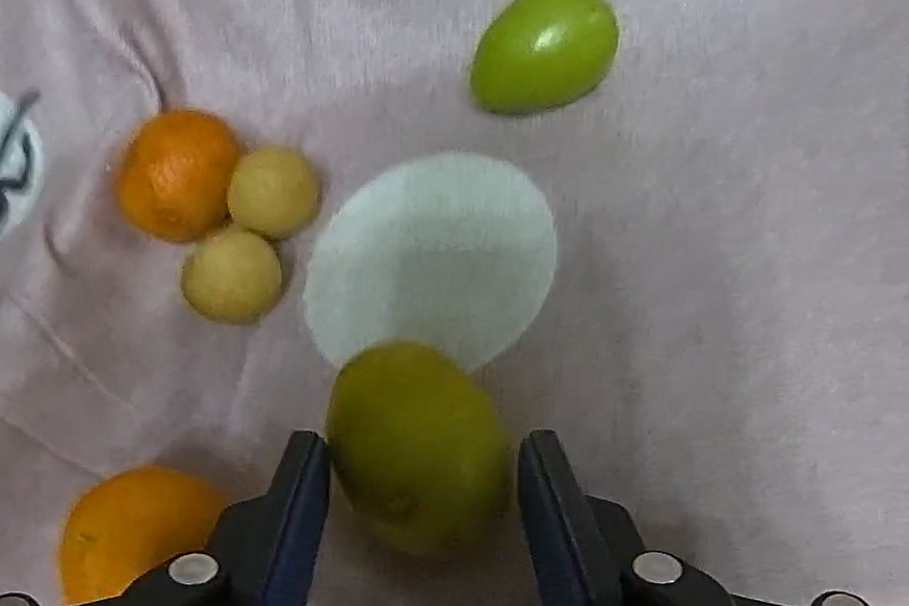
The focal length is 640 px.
### Is the width of the yellow-green fruit located at 420,450 above 8 centimetres? Yes or no?
no

### Estimate how far from the lens the yellow-green fruit located at 420,450 is. Answer in a sentence.
From the look of it, the yellow-green fruit located at 420,450 is 10.1 centimetres from the camera.

### what depth is the green fruit located at 545,47 at
Answer in a sentence.
In this image, the depth of the green fruit located at 545,47 is roughly 16.0 centimetres.

